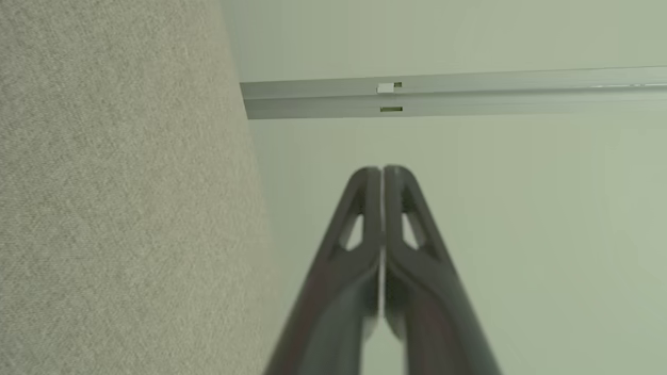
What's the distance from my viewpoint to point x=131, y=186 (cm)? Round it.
26 centimetres.
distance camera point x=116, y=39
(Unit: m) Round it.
0.25 metres.
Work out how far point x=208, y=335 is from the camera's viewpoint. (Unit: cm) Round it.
35 centimetres.
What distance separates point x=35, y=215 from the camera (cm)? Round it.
20 centimetres.
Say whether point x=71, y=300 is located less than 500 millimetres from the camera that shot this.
Yes.
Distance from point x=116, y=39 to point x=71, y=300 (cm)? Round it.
12 centimetres.
